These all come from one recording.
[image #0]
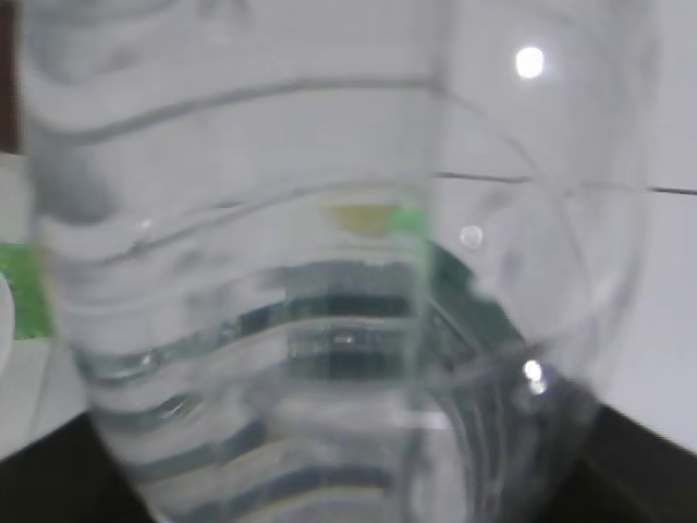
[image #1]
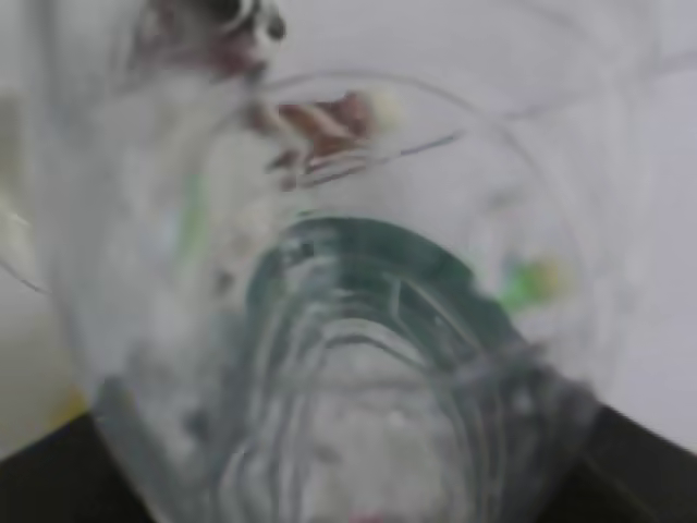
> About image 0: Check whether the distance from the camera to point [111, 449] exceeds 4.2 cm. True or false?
true
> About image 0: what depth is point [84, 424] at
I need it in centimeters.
7.7 cm
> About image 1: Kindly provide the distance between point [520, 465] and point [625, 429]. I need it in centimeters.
2.0 cm
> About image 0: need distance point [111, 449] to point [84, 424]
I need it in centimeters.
1.0 cm
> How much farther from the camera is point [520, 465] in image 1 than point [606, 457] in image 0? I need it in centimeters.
2.1 cm
